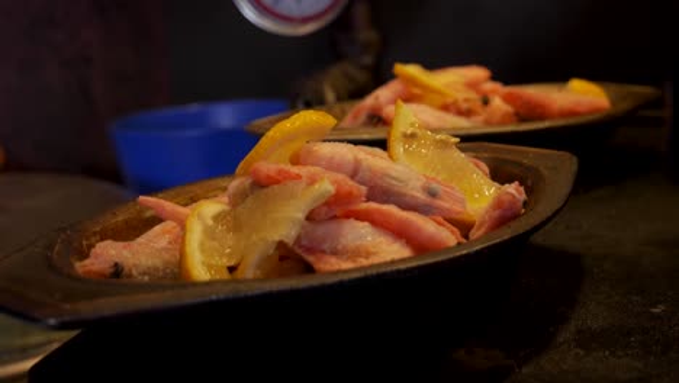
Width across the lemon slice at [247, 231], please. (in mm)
Roughly 34 mm.
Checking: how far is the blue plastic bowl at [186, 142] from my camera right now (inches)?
Roughly 36.1 in.
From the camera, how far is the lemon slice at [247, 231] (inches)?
Roughly 19.2 in.
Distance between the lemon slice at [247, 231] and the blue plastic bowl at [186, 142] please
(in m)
Roughly 0.440 m.
